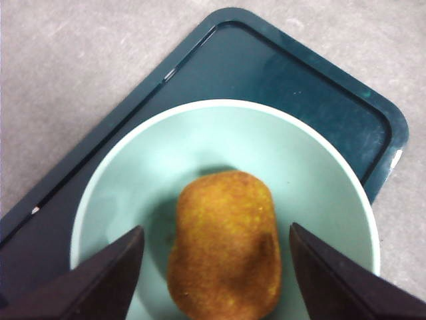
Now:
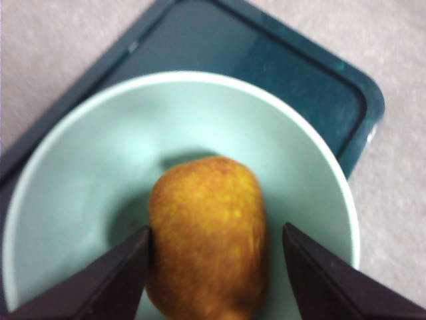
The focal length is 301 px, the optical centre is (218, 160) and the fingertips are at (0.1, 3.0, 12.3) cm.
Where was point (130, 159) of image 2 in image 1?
[164, 169]
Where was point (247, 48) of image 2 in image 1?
[278, 74]
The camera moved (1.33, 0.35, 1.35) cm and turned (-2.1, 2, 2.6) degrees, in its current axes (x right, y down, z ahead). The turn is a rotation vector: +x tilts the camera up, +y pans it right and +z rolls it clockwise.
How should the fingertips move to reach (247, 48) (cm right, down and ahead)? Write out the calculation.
In image 1: (278, 74)
Lens distortion: small
Corrected for the turn = (278, 74) rotated by (2.1, -2, -2.6) degrees = (264, 60)
Parallax in x = 264 - 247 = 17 px
Pixels from centre = 264 - 218 = 46 px
Depth = (focal length * move right - pixels from centre * move ahead) / parallax = (301 * 1.33 - 46 * 1.35) / 17 = (400.33 - 62.1) / 17 = 338.23 / 17 = 19.9 cm
Right of the camera = (x - centre x) * depth / focal length = (247 - 218) * 19.9 / 301 = 1.9 cm
Down from the camera = (y - centre y) * depth / focal length = (48 - 160) * 19.9 / 301 = -7.4 cm
Offset = (right, down, depth) - fingertips = (1.9, -7.4, 19.9) - (0.1, 3.0, 12.3) = (1.8, -10.4, 7.6) cm
Would the fingertips close on that exact spot? no
